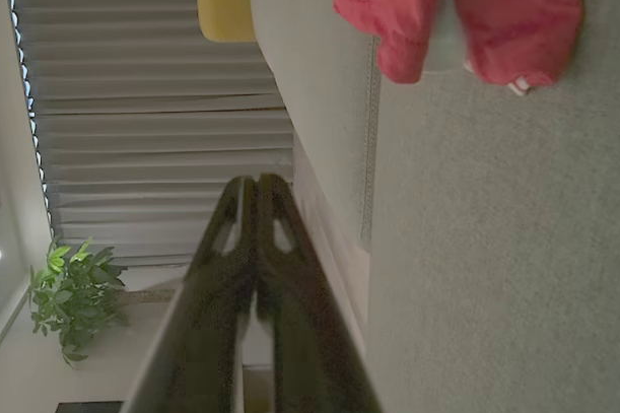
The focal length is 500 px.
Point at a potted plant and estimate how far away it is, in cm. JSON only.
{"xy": [76, 286], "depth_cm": 336.0}
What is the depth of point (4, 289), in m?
3.859
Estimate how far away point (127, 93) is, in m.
3.741
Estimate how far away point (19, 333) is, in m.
3.573
